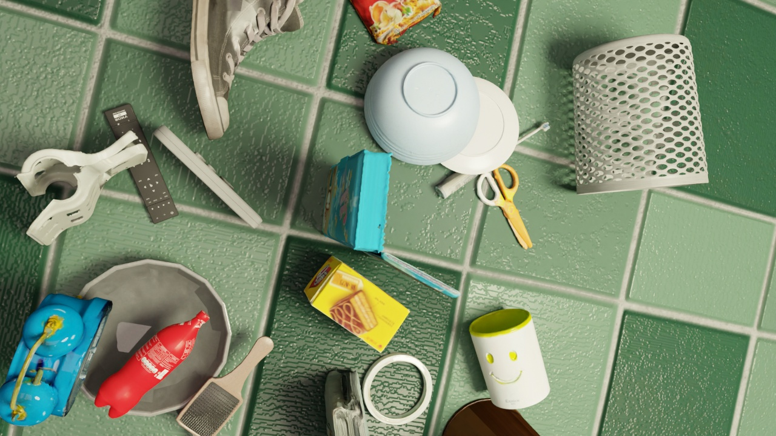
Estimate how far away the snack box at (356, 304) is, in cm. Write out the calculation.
Opposite edges: (313, 275), (395, 333)
Actual size across the view: about 12.3 cm
Size in the image = sqrt((395 - 313)^2 + (333 - 275)^2) = 100 px
Focal length: about 560 px
Distance = focal length * actual size / size in the image = 560 * 12.3 / 100 = 68.9 cm
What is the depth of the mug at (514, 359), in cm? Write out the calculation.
Opposite edges: (496, 310), (525, 407)
Actual size across the view: about 13.4 cm
Size in the image = sqrt((525 - 496)^2 + (407 - 310)^2) = 101 px
Distance = focal length * actual size / size in the image = 560 * 13.4 / 101 = 74.3 cm
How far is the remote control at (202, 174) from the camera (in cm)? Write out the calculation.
Opposite edges: (158, 128), (260, 224)
Actual size across the view: about 16.1 cm
Size in the image = sqrt((260 - 158)^2 + (224 - 128)^2) = 140 px
Distance = focal length * actual size / size in the image = 560 * 16.1 / 140 = 64.4 cm
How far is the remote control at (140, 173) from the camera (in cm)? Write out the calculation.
Opposite edges: (116, 106), (166, 219)
Actual size across the view: about 14.4 cm
Size in the image = sqrt((166 - 116)^2 + (219 - 106)^2) = 124 px
Distance = focal length * actual size / size in the image = 560 * 14.4 / 124 = 65.0 cm
